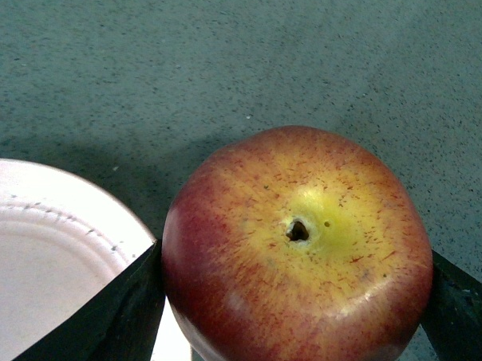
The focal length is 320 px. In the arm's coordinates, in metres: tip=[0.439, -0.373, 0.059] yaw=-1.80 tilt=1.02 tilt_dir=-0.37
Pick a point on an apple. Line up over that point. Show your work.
Apple: at (297, 257)
Where the gripper would land: (282, 253)
Gap right in the picture: about -0.006 m, after correcting for the viewing angle (in raw pixels, the point is right of the landing spot)
Gap up in the picture: about -0.009 m
Picture right, in the arm's axes = (cos(yaw), sin(yaw)) = (cos(-1.80), sin(-1.80)) = (-0.227, -0.974)
Picture up, in the arm's axes = (-sin(yaw), cos(yaw)) = (0.974, -0.227)
Move = gap right * picture right + gap up * picture up = -0.006 * (-0.227, -0.974) + (-0.009) * (0.974, -0.227) = (-0.007, 0.008) m
Target = tip + move = (0.439, -0.373) + (-0.007, 0.008) = (0.432, -0.365) m
Length of the move = sqrt((-0.007)^2 + 0.008^2) = 0.011 m
Already lined up (within 0.02 m)? 0.011 < 0.02, so yes
